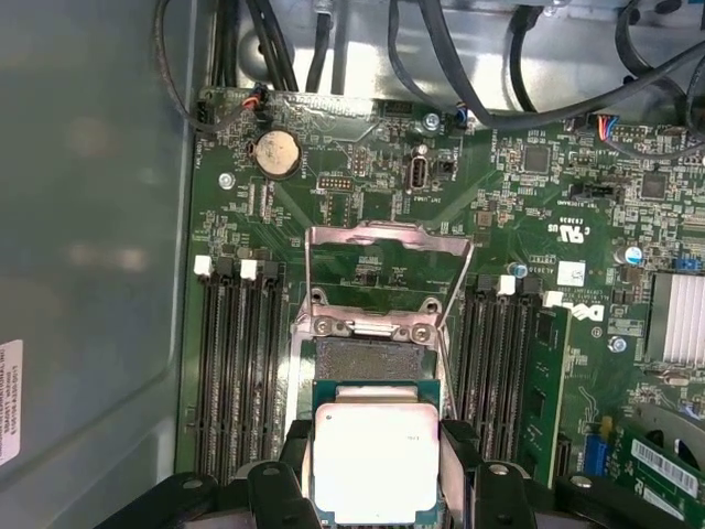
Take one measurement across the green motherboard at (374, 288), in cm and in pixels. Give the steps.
Real size ≈ 22.7 cm
Endpoints: (186, 286), (651, 292)
Size in the image = √((651 − 186)² + (292 − 286)²) = 465 px
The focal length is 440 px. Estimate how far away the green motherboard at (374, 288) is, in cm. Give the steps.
Depth = focal length × real size / size in the image = 440 × 22.7 / 465 = 21.5 cm
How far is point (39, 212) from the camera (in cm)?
10.8
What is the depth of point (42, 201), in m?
0.11
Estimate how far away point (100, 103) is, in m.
0.13
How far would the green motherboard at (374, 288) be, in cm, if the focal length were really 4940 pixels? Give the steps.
Depth = focal length × real size / size in the image = 4940 × 22.7 / 465 = 241.2 cm
